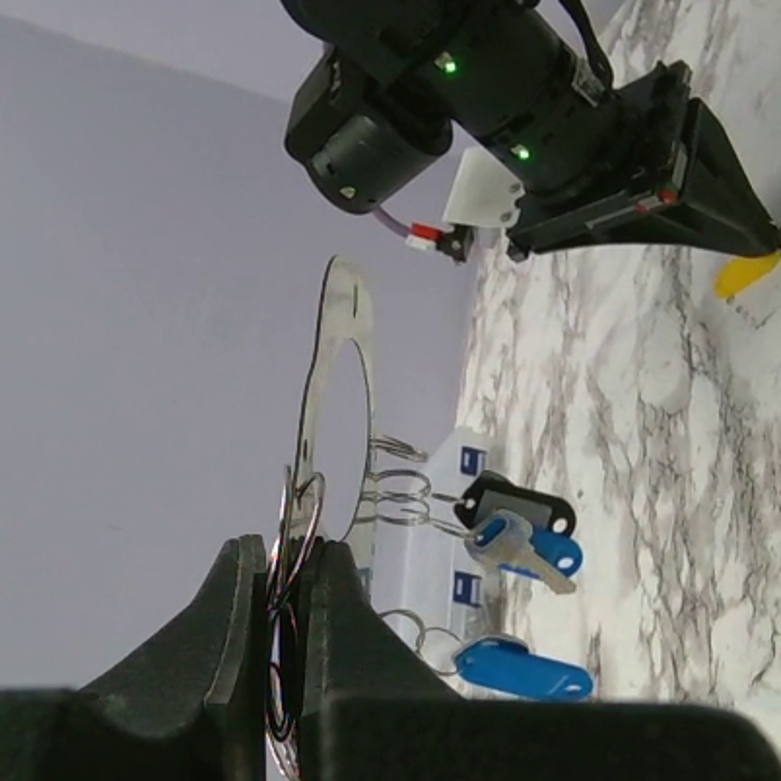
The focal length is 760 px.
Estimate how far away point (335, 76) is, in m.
0.36
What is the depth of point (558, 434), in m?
0.59
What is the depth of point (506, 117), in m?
0.34
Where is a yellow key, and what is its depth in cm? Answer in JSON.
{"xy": [743, 271], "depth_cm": 41.5}
